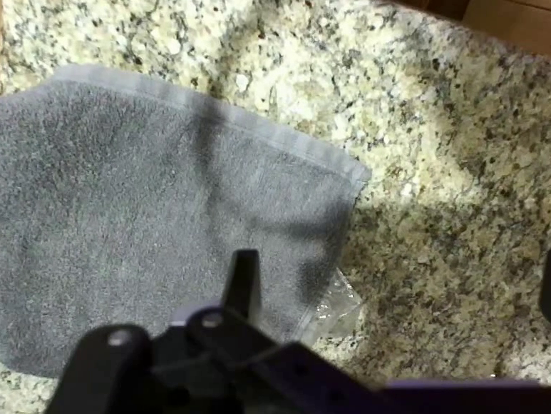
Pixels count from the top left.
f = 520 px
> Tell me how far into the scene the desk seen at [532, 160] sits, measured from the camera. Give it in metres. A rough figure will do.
0.44
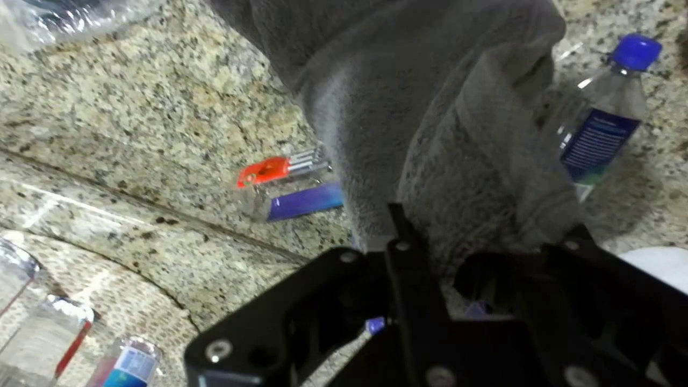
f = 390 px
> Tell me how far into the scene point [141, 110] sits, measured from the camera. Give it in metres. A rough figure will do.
0.46
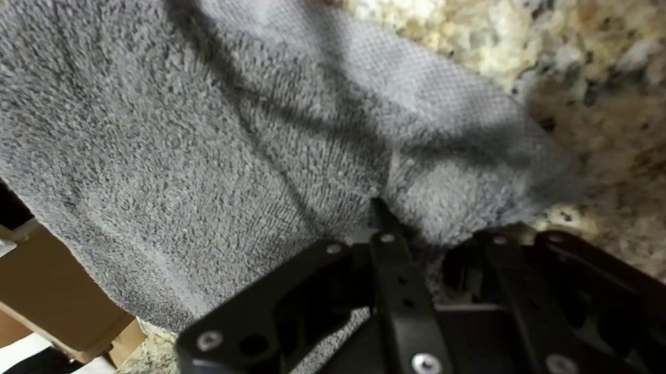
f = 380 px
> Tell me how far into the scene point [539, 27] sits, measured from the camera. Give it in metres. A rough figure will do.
0.11
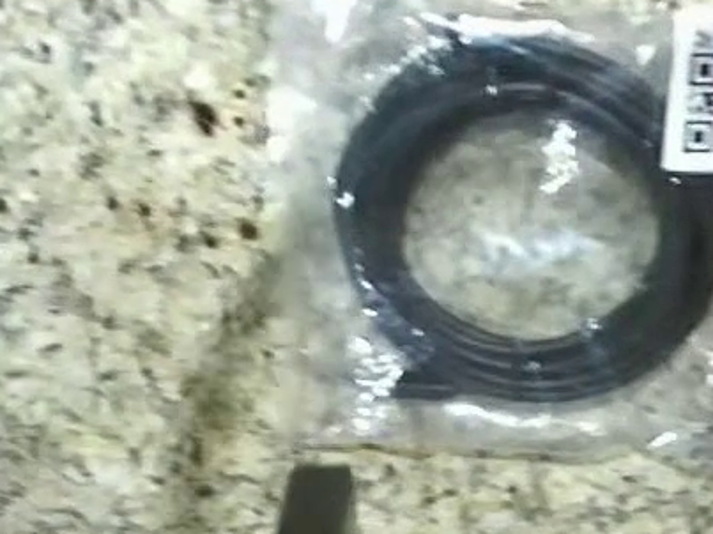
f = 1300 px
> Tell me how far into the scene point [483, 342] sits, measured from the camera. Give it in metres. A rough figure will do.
0.47
